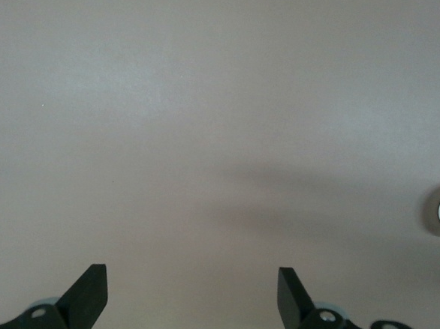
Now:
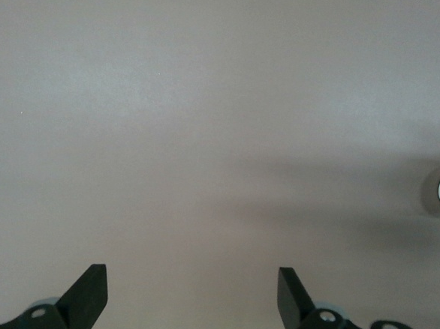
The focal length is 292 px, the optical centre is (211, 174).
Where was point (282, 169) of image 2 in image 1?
[294, 177]
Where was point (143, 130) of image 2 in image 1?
[162, 130]
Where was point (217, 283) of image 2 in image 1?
[222, 285]
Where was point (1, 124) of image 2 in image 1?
[21, 114]
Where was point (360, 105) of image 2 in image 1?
[372, 120]
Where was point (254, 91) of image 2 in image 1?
[272, 100]
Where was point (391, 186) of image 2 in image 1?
[397, 201]
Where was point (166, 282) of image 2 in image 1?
[172, 281]
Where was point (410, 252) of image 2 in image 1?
[411, 266]
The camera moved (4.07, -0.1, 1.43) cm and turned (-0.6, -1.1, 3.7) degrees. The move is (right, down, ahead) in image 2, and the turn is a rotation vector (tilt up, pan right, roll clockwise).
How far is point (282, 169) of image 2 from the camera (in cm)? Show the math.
Same point in image 1: (294, 177)
Lens distortion: small
Corrected for the turn = (294, 177) rotated by (0.6, 1.1, -3.7) degrees = (300, 168)
Shift in x = 300 - 282 = 18 px
Pixels from centre = 300 - 211 = 89 px
Depth = (focal length × move right - pixels from centre × move ahead) / shift = (292 × 4.07 - 89 × 1.43) / 18 = (1188.44 - 127.27) / 18 = 1061.17 / 18 = 59.0 cm
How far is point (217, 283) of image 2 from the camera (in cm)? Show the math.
Same point in image 1: (222, 285)
Lens distortion: small
Corrected for the turn = (222, 285) rotated by (0.6, 1.1, -3.7) degrees = (235, 281)
Shift in x = 235 - 217 = 18 px
Pixels from centre = 235 - 211 = 24 px
Depth = (focal length × move right - pixels from centre × move ahead) / shift = (292 × 4.07 - 24 × 1.43) / 18 = (1188.44 - 34.32) / 18 = 1154.12 / 18 = 64.1 cm
